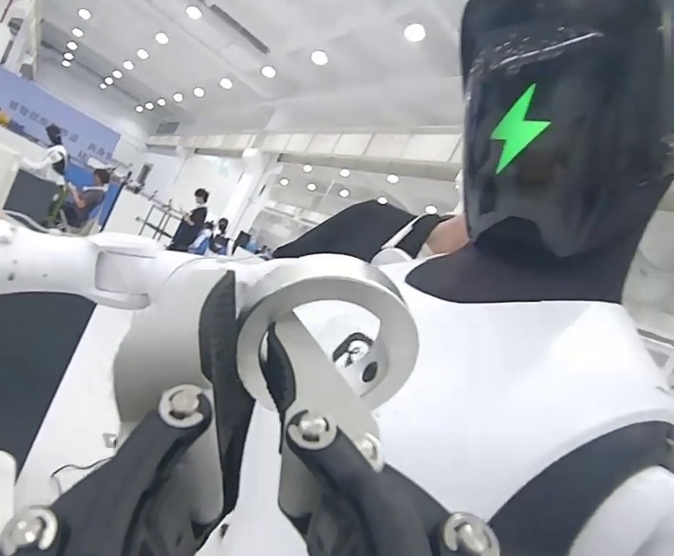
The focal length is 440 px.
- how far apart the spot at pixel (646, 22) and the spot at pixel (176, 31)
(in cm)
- Approx. 825 cm.
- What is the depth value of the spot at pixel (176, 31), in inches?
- Approx. 277 in.
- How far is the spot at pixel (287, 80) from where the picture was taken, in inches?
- Approx. 305 in.
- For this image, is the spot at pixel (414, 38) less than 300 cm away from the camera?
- No.
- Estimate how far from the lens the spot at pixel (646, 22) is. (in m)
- Approx. 0.31 m.
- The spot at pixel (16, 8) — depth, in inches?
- Approx. 230 in.
